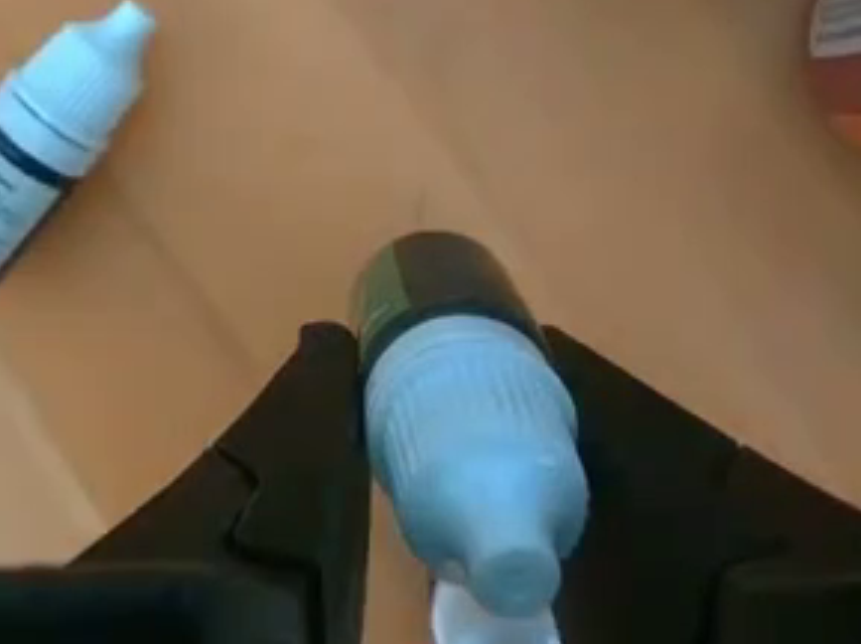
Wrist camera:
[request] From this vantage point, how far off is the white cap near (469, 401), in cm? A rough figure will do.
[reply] 8 centimeters
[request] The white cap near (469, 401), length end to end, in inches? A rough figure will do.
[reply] 1 inch
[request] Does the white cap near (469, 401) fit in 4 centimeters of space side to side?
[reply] Yep
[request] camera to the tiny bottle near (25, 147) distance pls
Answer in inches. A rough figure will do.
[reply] 5 inches
